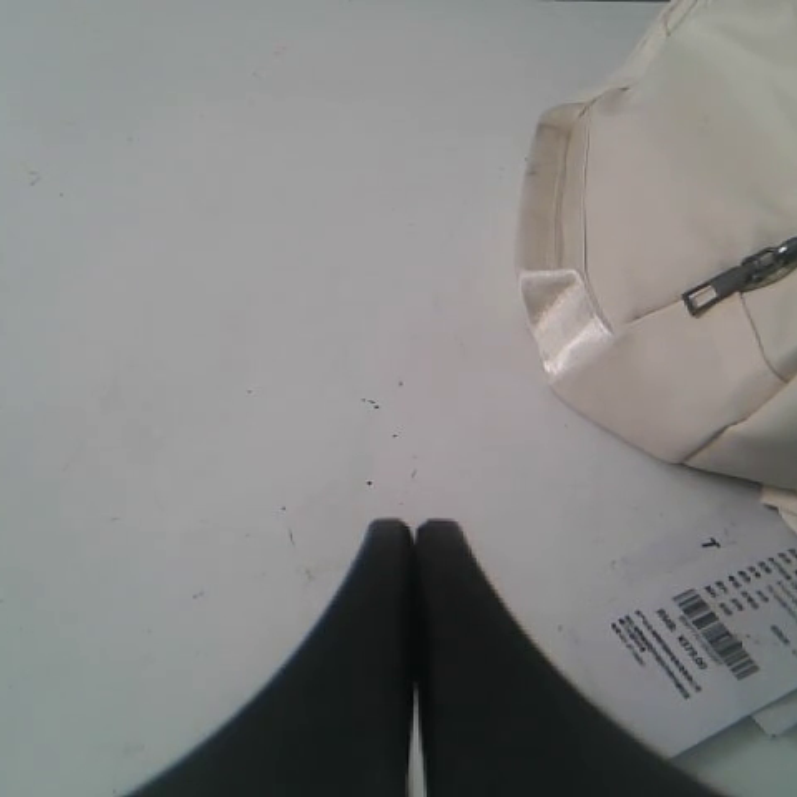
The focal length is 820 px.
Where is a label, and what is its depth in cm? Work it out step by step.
Position in the image: (721, 631)
Edges: (694, 534), (780, 696)
Span in the image = sqrt((780 - 694)^2 + (696 - 534)^2) = 183 px
Physical span ≈ 4.0 cm
Depth = focal length * physical span / span in the image = 820 * 4.0 / 183 = 17.9 cm
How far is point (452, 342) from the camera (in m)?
0.255
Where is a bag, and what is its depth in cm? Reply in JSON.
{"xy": [728, 253], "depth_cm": 19.5}
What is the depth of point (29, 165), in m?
0.334
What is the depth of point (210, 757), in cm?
6.4
